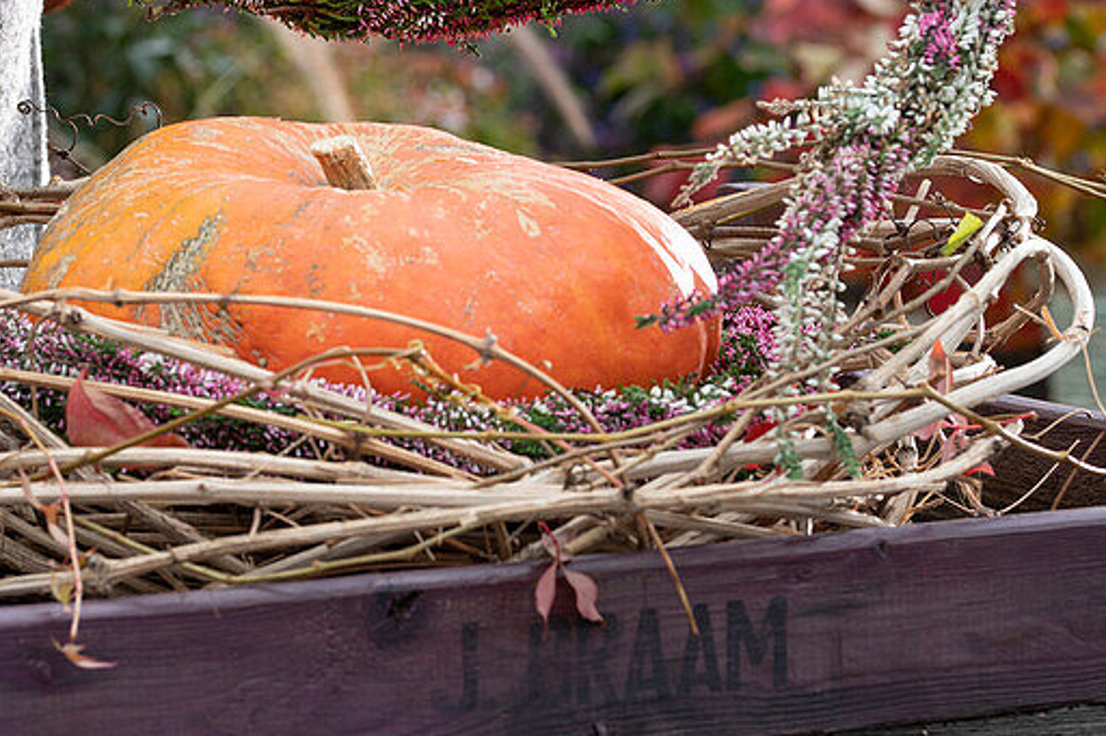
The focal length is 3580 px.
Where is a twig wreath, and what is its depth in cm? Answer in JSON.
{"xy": [309, 467], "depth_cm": 137.2}
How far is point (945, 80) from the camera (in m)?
1.44
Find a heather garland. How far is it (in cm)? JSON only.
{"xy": [435, 1], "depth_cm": 162.1}
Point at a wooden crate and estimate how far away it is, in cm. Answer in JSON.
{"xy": [318, 676], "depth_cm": 137.0}
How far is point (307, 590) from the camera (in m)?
1.36
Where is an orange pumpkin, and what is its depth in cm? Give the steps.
Pixel: (383, 251)
Opposite edges: (65, 208), (707, 290)
Span in pixels = √((707 - 65)² + (290 - 208)²) = 647 px
Real span ≈ 28.1 cm
Distance from the camera = focal length × real span / span in pixels = 3580 × 28.1 / 647 = 155.5 cm
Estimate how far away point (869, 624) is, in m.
1.44
